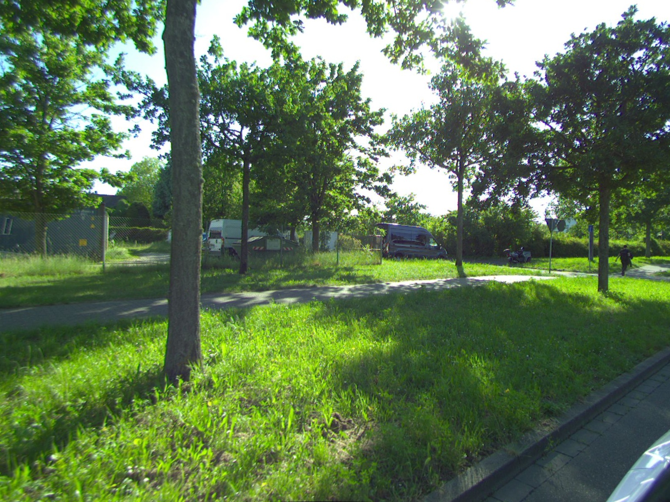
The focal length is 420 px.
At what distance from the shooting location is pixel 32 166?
13036 millimetres

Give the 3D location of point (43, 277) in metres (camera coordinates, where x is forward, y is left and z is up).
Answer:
(10.84, 7.72, -0.69)

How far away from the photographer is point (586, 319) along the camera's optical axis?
7.54 metres

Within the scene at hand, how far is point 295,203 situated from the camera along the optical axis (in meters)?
21.3

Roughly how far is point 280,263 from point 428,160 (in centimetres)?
985

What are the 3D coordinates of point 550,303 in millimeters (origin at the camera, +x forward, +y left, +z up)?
(9704, -4963, -1170)

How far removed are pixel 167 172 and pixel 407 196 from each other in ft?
122

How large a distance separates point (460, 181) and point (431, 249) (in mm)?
9208

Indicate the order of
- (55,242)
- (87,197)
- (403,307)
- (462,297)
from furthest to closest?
(87,197) → (55,242) → (462,297) → (403,307)

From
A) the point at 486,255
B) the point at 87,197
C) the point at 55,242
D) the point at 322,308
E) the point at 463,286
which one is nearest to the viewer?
the point at 322,308

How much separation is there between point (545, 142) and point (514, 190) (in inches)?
63.7

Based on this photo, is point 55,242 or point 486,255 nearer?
point 55,242

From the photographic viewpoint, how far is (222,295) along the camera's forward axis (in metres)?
9.04

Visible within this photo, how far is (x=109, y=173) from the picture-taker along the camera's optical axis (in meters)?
15.2

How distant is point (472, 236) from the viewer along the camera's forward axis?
4329 centimetres

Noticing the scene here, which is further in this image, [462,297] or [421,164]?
[421,164]

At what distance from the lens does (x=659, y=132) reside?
10087mm

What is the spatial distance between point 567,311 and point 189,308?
7.34m

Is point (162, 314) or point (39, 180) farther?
point (39, 180)

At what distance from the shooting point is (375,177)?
20.4 metres

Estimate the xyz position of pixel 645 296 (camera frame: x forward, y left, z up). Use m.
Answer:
(10.54, -7.71, -1.10)

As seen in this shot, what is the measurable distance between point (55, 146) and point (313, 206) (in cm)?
1103

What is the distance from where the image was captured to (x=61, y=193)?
1357 centimetres
